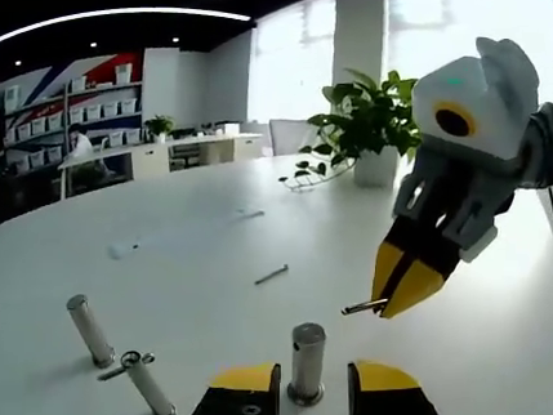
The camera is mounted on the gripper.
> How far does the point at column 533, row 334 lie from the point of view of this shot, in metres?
Its depth is about 0.175 m.
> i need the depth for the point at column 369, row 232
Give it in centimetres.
It's 44.7 cm away.
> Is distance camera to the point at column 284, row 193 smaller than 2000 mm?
Yep
